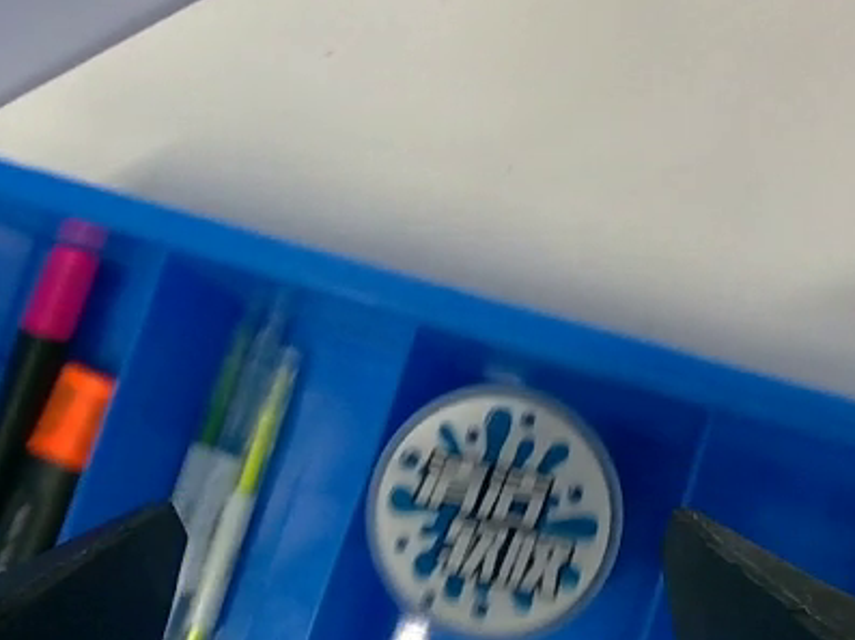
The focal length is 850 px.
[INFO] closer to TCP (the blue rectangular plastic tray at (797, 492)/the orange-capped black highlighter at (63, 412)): blue rectangular plastic tray
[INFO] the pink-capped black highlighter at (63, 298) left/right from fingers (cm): 13.3 left
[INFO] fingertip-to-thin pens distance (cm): 15.5
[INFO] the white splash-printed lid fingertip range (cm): 6.1
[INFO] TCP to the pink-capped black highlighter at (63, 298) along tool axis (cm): 14.3
